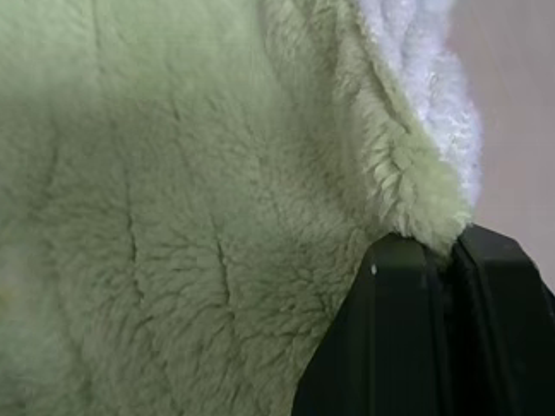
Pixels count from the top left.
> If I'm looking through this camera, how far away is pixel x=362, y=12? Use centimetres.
Its depth is about 9.9 centimetres.
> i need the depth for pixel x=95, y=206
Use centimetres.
It's about 10.9 centimetres away.
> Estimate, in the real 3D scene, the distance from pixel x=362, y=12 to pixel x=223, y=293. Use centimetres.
It comes to 4.6 centimetres.
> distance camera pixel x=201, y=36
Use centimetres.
I'd say 12.1 centimetres.
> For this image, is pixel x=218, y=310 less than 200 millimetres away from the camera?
Yes.
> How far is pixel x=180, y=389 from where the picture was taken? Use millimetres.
It's about 95 millimetres away.
